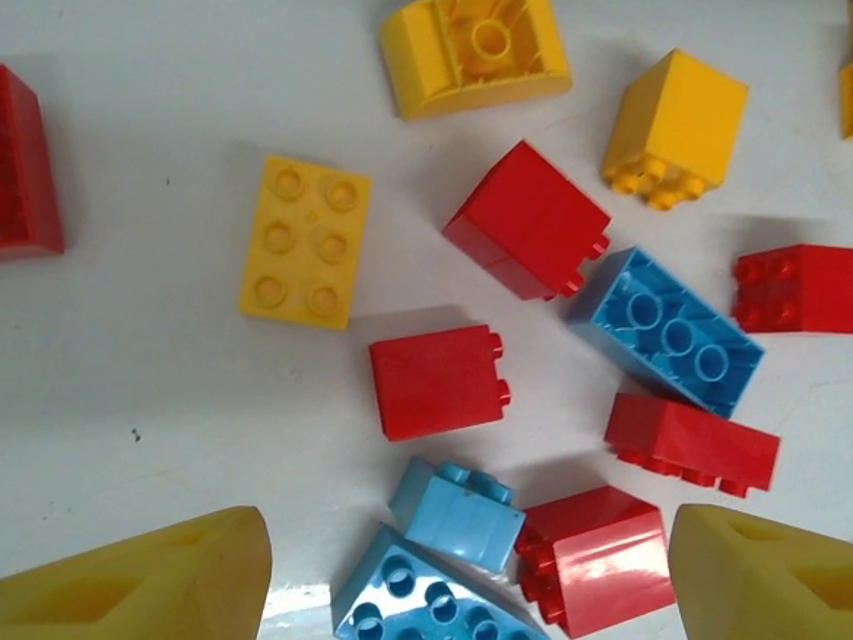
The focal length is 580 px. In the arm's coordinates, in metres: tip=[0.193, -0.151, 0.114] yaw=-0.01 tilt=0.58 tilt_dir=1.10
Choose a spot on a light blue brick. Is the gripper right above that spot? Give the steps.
Light blue brick: at (450, 509)
Going straight down, the gripper lands at: (381, 448)
Error right in the picture ≈ 0.015 m
Error up in the picture ≈ -0.014 m
Picture right, in the arm's axes = (cos(yaw), sin(yaw)) = (cos(-0.01), sin(-0.01)) = (1.000, -0.010)
Picture up, in the arm's axes = (-sin(yaw), cos(yaw)) = (0.010, 1.000)
Move = error right × picture right + error up × picture up = 0.015 × (1.000, -0.010) + (-0.014) × (0.010, 1.000) = (0.015, -0.014) m
Target = tip + move = (0.193, -0.151) + (0.015, -0.014) = (0.208, -0.165) m
Distance to move = √(0.015² + (-0.014)²) = 0.021 m
Lined up (within 0.02 m)? 0.021 ≥ 0.02, so no
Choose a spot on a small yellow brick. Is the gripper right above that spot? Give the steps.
Small yellow brick: at (681, 111)
Going straight down, the gripper lands at: (381, 448)
Error right in the picture ≈ 0.095 m
Error up in the picture ≈ 0.111 m
Picture right, in the arm's axes = (cos(yaw), sin(yaw)) = (cos(-0.01), sin(-0.01)) = (1.000, -0.010)
Picture up, in the arm's axes = (-sin(yaw), cos(yaw)) = (0.010, 1.000)
Move = error right × picture right + error up × picture up = 0.095 × (1.000, -0.010) + 0.111 × (0.010, 1.000) = (0.096, 0.110) m
Target = tip + move = (0.193, -0.151) + (0.096, 0.110) = (0.289, -0.041) m
Distance to move = √(0.096² + 0.110²) = 0.146 m
Lined up (within 0.02 m)? 0.146 ≥ 0.02, so no
